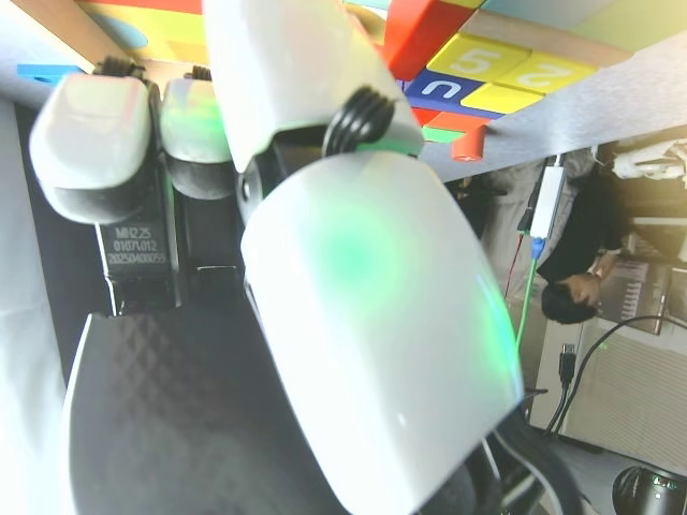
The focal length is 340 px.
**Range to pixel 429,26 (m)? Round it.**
It's roughly 0.11 meters from the lens.

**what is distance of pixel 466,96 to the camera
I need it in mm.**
That's 164 millimeters.

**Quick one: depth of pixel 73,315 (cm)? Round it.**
Estimated at 40 centimeters.

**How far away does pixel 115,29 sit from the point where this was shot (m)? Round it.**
I'd estimate 0.18 meters.

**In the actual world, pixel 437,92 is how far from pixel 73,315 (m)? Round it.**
I get 0.47 meters.

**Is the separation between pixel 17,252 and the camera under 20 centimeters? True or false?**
False

